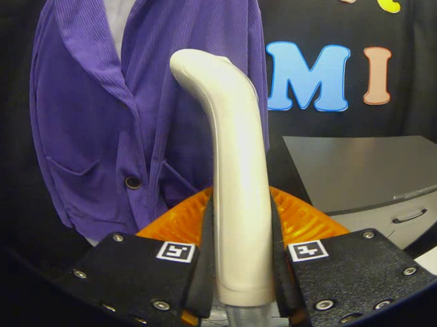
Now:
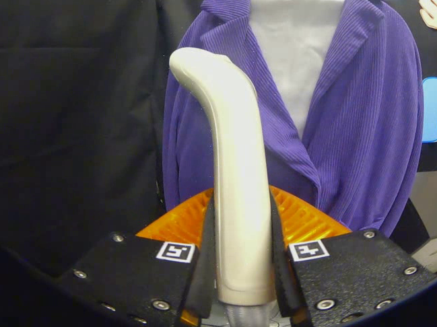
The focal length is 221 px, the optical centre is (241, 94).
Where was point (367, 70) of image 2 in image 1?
out of view
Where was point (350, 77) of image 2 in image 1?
[159, 5]
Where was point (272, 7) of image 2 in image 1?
out of view
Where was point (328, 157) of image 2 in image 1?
[135, 79]
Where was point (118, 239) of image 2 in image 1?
on the gripper
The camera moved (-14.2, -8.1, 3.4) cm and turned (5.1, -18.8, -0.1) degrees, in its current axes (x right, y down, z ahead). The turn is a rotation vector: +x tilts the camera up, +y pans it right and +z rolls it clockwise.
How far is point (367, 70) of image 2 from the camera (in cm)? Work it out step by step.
Same point in image 1: out of view, so can't triangulate
Depth by eye ≈ 22.7 cm
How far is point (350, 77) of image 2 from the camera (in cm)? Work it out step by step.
Same point in image 1: (159, 5)
Lens distortion: too large to triangulate
Depth by eye ≈ 23.2 cm
